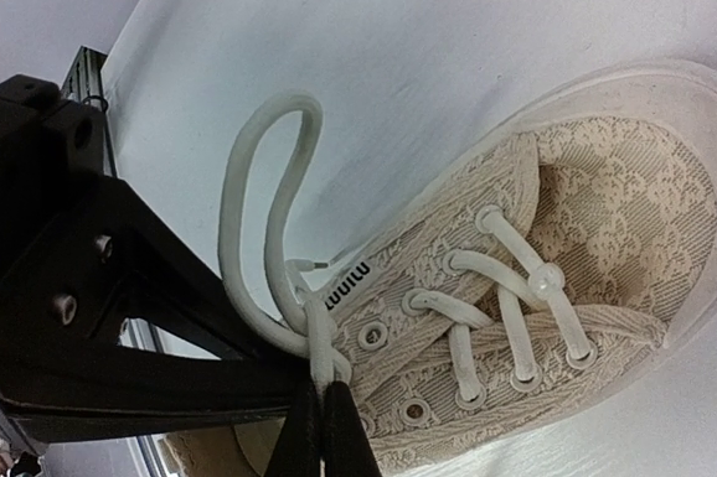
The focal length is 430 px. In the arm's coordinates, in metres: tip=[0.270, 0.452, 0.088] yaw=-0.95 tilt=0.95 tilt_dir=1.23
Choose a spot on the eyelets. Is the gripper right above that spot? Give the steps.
Eyelets: at (374, 336)
Going straight down, the gripper lands at: (334, 395)
Gap right in the image ≈ -0.002 m
Gap up in the image ≈ 0.013 m
Image right, in the arm's axes = (cos(yaw), sin(yaw)) = (cos(-0.95), sin(-0.95)) = (0.582, -0.813)
Image up, in the arm's axes = (-sin(yaw), cos(yaw)) = (0.813, 0.582)
Move = gap right × image right + gap up × image up = -0.002 × (0.582, -0.813) + 0.013 × (0.813, 0.582) = (0.009, 0.009) m
New position = tip + move = (0.270, 0.452) + (0.009, 0.009) = (0.279, 0.461) m
Distance to move = √(0.009² + 0.009²) = 0.013 m
Lined up (within 0.02 m)? 0.013 < 0.02, so yes
